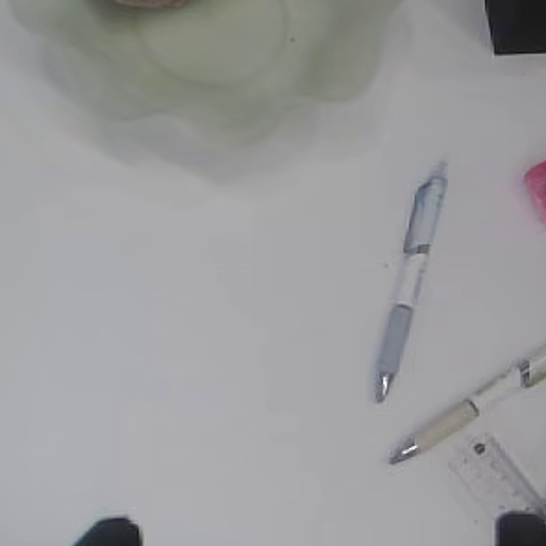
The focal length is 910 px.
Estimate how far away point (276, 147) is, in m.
0.532
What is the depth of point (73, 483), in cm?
46.9
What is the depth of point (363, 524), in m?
0.476
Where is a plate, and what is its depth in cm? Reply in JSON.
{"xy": [289, 30], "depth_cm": 55.0}
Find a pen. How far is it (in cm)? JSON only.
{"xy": [430, 197], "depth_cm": 52.3}
